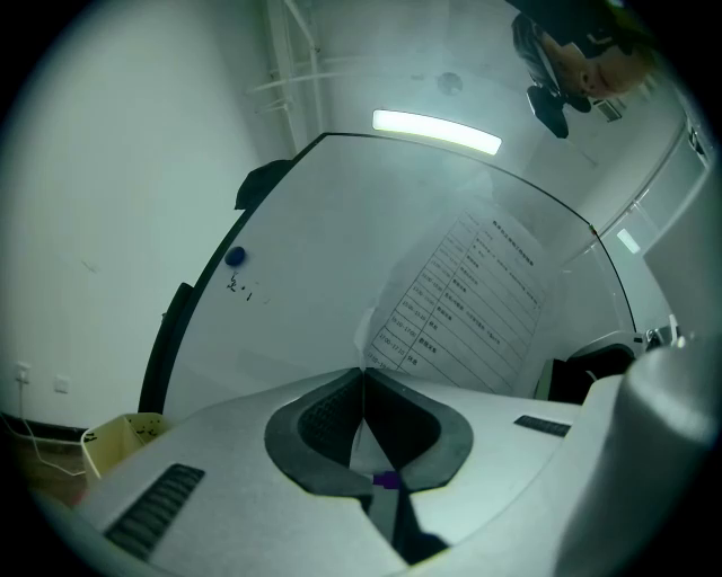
What's the depth to the spot at x=287, y=383, in millimeters? -> Around 138 millimetres
Tell me the distance from the viewpoint to the spot at x=217, y=356. [millimeters] -> Around 148 millimetres
Is the spot at x=370, y=206 at a shallower depth than the spot at x=336, y=310? -> Nope
I want the one farther from the camera, the spot at x=275, y=299 or the spot at x=331, y=139. -> The spot at x=331, y=139
How far does the spot at x=305, y=262 lie from the point of view of this shot, in millimeters? -> Around 203 millimetres
Say how far the spot at x=287, y=383 is from the spot at x=336, y=310. [millimeters] -> Around 87 millimetres
Estimate the real-world distance between the spot at x=217, y=356 and the spot at x=275, y=299. [millimeters] -> Around 95 millimetres
